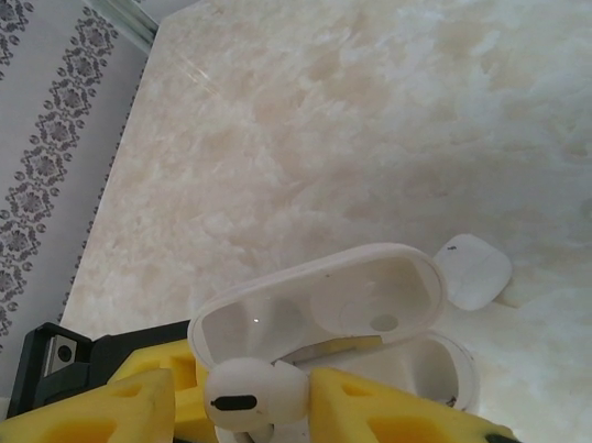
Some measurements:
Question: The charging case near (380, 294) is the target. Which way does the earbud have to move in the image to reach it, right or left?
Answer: right

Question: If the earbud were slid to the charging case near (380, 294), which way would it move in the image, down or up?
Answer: up

